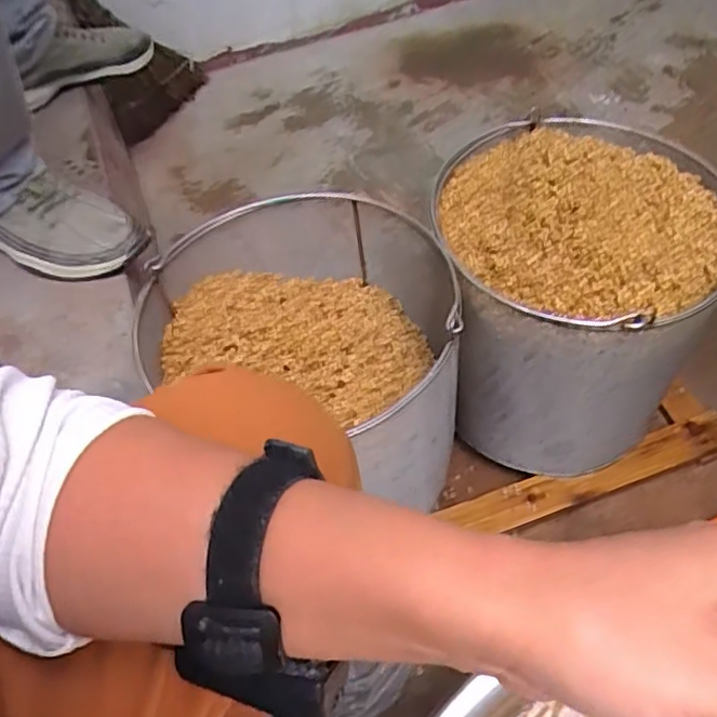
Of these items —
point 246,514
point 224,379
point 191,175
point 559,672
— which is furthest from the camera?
point 191,175

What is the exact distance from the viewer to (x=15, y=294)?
770mm

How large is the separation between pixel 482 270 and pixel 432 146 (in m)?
0.649

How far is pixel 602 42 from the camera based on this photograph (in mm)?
1327

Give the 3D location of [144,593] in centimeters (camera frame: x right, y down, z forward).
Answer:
(-7.7, 8.4, 24.0)

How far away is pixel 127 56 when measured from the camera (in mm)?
982

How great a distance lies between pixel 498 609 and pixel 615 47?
4.677 ft

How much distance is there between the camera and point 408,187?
1137 mm

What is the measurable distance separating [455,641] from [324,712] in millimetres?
97

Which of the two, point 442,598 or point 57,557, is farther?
point 57,557

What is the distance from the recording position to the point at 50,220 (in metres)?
0.738

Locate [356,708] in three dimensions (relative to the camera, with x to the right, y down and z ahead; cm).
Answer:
(-0.2, 33.1, 63.0)

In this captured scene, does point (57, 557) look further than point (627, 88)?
No

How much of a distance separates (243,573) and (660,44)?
1.475 m

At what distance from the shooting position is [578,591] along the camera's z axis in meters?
0.182

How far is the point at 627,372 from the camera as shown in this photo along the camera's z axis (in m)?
0.603

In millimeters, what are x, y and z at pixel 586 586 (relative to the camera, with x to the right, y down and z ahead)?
(64, 64, 183)

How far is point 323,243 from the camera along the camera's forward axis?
1.120m

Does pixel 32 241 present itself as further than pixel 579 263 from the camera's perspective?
Yes

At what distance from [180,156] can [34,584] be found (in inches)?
41.77

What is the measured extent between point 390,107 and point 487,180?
26.71 inches

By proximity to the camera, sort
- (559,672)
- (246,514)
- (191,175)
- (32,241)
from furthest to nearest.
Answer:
1. (191,175)
2. (32,241)
3. (246,514)
4. (559,672)

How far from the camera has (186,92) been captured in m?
1.324
